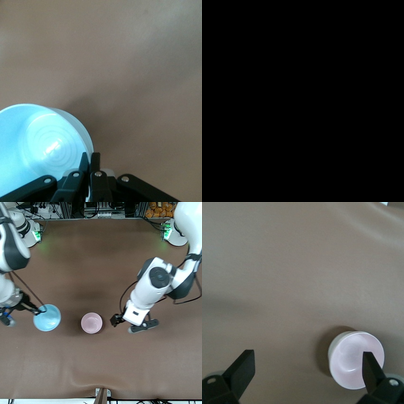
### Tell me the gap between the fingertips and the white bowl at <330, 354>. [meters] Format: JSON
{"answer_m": 0.213}

